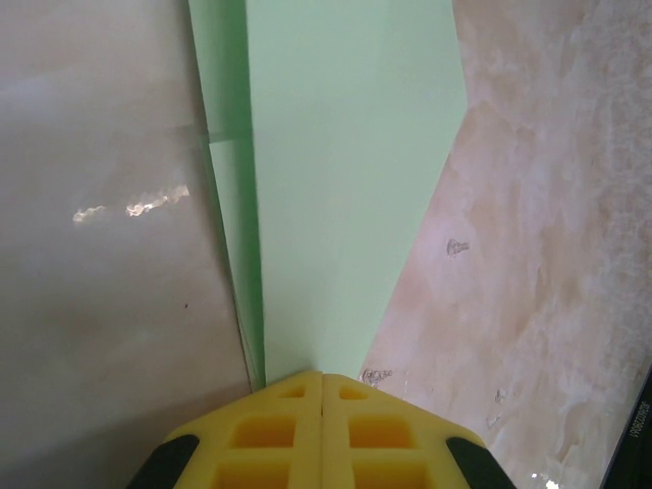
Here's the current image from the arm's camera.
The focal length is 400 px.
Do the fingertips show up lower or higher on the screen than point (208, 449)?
Higher.
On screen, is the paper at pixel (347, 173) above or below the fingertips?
Above.
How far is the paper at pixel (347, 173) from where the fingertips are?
5.3cm.
